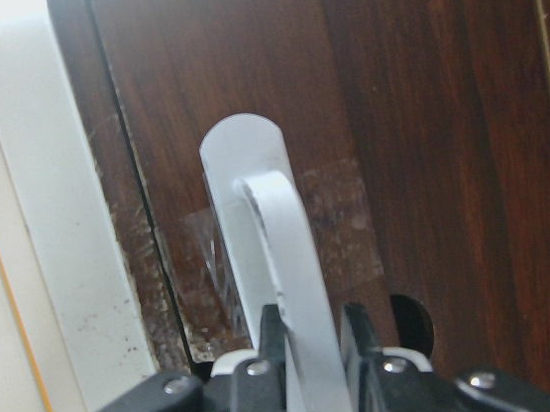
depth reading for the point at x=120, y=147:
16.3 cm
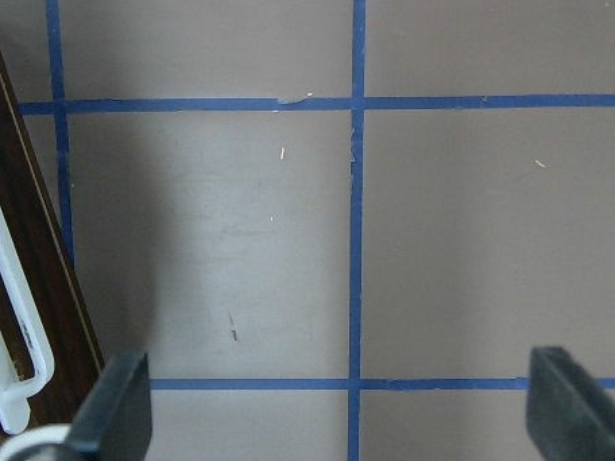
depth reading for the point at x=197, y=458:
55.0 cm
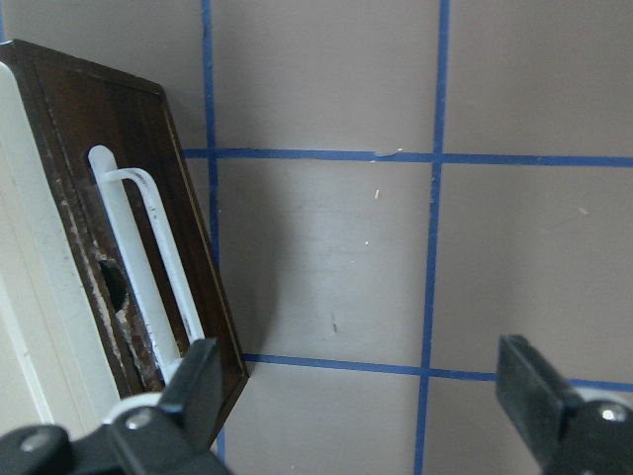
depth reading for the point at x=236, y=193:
49.8 cm
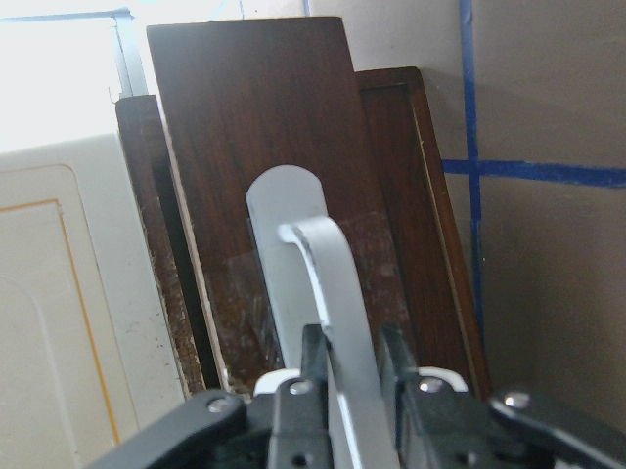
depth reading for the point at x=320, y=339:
14.0 cm
